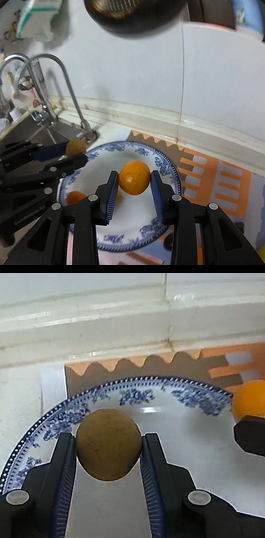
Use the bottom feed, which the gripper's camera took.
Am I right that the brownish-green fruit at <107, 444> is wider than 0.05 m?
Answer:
No.
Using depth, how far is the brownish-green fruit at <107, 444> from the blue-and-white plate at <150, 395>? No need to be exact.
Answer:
0.14 m.
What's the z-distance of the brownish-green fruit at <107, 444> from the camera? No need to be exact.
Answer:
0.11 m.
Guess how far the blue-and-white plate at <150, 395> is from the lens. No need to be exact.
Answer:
0.24 m.
